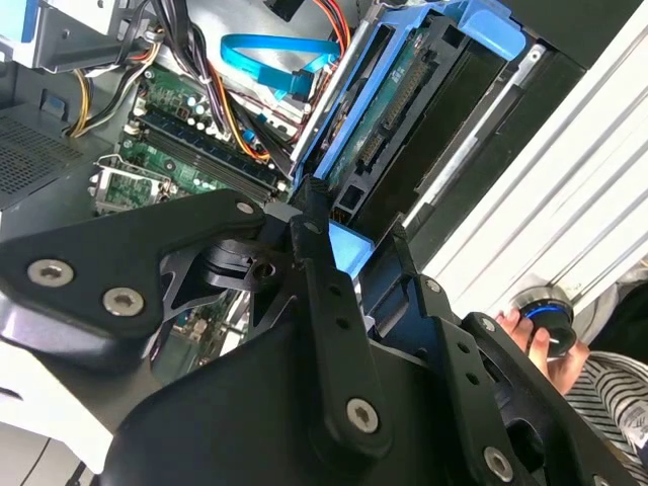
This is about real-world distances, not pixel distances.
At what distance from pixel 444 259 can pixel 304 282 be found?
389mm

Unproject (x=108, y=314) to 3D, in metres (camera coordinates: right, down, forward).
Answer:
(-0.034, 0.012, 0.064)

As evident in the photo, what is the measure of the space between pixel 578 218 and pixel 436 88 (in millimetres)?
351

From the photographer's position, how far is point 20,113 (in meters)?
0.36

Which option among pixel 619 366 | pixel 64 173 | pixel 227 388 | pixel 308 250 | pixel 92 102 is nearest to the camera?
pixel 227 388

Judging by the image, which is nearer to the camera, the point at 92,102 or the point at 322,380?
the point at 322,380

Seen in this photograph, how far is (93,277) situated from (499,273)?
45.9 cm

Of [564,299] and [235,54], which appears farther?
[564,299]

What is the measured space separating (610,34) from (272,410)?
0.22m

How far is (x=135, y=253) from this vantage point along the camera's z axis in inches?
3.03

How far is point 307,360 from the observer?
0.07m

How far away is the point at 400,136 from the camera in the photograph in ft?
0.52

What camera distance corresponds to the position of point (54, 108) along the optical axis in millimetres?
380

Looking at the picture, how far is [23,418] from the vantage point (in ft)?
0.22

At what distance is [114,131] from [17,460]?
1376mm

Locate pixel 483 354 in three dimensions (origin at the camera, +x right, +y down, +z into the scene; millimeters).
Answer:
(44, 31, 110)

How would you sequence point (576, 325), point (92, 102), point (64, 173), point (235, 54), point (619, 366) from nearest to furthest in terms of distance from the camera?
point (235, 54)
point (64, 173)
point (92, 102)
point (619, 366)
point (576, 325)

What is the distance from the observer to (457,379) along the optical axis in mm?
81

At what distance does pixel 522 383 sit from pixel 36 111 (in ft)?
1.49

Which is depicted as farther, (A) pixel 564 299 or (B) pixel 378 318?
(A) pixel 564 299

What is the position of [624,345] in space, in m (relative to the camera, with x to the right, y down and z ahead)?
(0.525, 0.182, 0.689)

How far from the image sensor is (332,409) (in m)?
0.06

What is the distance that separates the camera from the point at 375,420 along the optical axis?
0.06 meters
